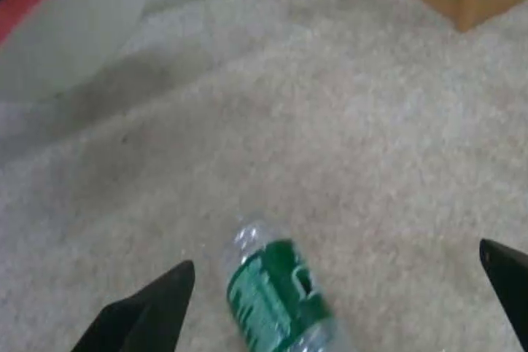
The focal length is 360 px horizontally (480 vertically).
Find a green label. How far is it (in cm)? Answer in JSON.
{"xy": [274, 297], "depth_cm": 22.4}
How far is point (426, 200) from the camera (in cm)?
35.4
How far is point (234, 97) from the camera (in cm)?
43.1
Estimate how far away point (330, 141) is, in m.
0.396
